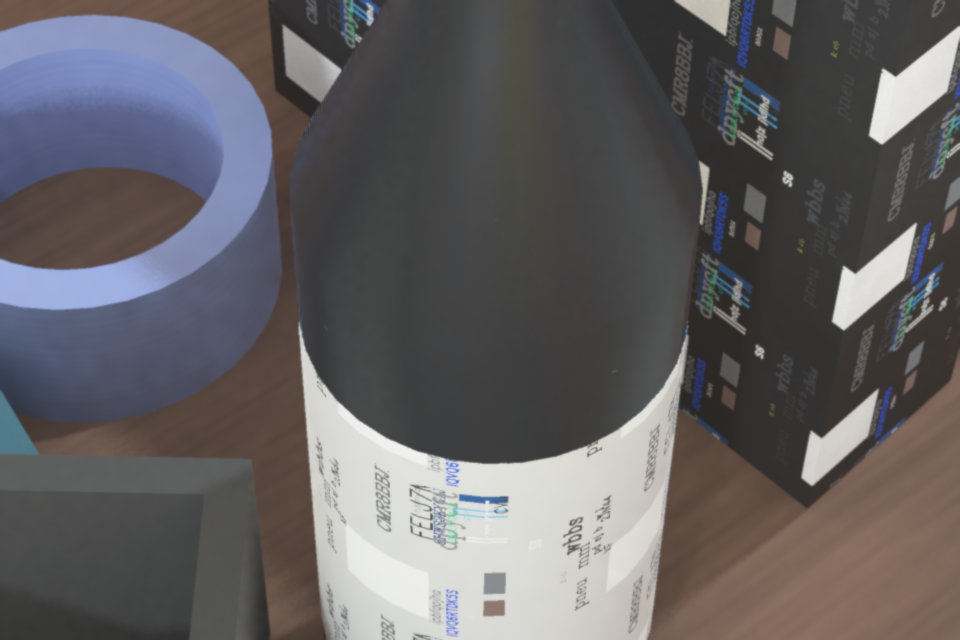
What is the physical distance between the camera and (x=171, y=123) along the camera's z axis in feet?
2.250

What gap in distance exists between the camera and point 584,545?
49.8cm

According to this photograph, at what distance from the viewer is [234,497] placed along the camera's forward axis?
0.551m

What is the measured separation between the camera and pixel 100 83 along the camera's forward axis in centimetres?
68.1

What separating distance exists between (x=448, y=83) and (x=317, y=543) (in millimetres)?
158

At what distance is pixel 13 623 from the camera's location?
1.960 feet

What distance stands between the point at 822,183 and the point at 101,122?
23.0 cm

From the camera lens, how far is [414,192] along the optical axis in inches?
16.84

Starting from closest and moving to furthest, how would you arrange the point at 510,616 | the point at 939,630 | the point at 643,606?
1. the point at 510,616
2. the point at 643,606
3. the point at 939,630

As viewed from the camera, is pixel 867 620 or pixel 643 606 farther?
pixel 867 620

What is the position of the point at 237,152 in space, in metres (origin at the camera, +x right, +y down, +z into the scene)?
(-0.063, -0.043, 0.649)

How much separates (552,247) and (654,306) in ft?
0.094

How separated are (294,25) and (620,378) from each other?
26.5 cm

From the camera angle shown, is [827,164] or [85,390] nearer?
[827,164]

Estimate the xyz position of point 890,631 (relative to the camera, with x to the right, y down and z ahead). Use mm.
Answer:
(101, 77, 619)

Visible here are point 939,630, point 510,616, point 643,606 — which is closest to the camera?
point 510,616

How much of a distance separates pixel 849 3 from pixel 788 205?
0.069m

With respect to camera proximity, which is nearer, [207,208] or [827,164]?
[827,164]

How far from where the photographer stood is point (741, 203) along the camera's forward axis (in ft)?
1.907

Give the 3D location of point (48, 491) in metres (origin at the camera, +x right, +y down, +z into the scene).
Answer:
(-0.095, 0.038, 0.552)

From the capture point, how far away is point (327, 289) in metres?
0.449

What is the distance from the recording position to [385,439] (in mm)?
470

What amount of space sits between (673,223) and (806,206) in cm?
12.2
